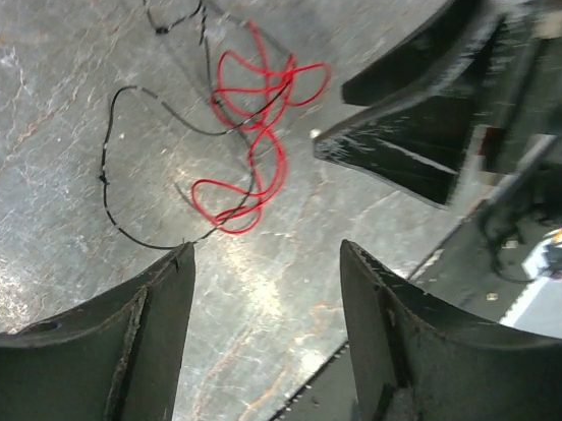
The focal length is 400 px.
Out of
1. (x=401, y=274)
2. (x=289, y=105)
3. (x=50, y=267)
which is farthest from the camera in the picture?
(x=401, y=274)

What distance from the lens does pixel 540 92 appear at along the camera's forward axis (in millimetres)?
155

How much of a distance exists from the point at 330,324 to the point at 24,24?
0.910 ft

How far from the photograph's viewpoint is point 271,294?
285 millimetres

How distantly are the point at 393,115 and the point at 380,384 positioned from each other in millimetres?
127

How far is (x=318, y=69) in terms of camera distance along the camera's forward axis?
297mm

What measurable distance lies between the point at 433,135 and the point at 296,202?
0.125m

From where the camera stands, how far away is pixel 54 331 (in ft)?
0.234

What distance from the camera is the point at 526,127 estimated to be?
167 mm

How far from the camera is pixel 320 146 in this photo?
0.726 ft

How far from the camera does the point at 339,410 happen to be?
31.4 centimetres

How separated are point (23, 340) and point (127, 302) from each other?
28mm

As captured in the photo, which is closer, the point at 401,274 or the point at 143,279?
the point at 143,279

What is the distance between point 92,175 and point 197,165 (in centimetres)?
6.3

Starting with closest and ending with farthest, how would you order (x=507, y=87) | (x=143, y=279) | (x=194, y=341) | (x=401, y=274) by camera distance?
(x=143, y=279) → (x=507, y=87) → (x=194, y=341) → (x=401, y=274)

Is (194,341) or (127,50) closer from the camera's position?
(127,50)

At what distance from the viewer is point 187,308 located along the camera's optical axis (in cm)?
13.6

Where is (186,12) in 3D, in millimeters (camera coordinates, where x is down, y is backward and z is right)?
(-127, -250, -60)

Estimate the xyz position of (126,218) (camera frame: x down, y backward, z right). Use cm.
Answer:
(0.5, -23.8, -9.3)

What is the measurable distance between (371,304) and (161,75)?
20.2 cm

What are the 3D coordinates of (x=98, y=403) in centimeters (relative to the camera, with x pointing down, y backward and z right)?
(3.3, -6.7, -3.1)

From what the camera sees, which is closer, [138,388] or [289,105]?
[138,388]

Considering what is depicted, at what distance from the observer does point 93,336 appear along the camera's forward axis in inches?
2.68
